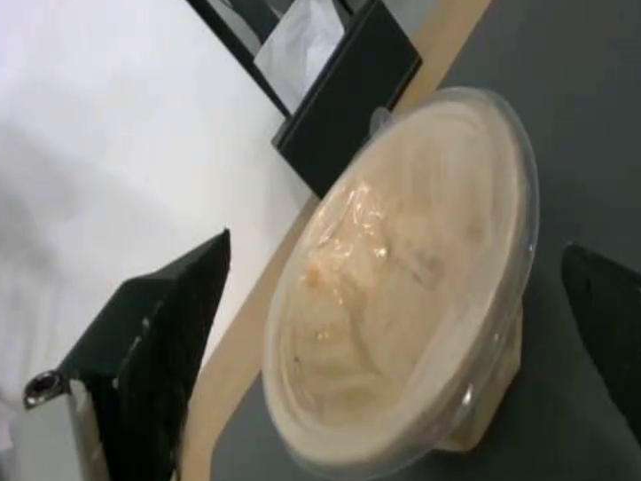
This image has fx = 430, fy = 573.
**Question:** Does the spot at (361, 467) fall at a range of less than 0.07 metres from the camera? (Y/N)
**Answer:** N

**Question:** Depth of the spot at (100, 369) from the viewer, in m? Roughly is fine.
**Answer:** approximately 0.08 metres

